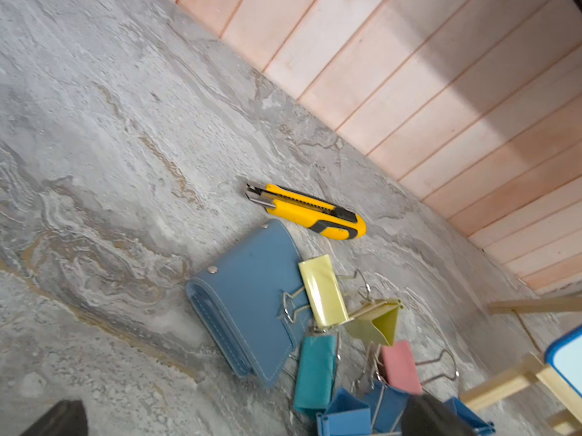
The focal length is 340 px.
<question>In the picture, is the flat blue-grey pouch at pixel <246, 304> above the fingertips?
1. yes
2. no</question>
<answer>1. yes</answer>
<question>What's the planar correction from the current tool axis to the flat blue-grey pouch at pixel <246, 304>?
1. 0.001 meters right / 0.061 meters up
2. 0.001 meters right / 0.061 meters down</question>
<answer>2. 0.001 meters right / 0.061 meters down</answer>
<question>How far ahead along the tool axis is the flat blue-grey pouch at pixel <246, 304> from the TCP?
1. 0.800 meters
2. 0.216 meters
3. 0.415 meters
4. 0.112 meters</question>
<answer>4. 0.112 meters</answer>
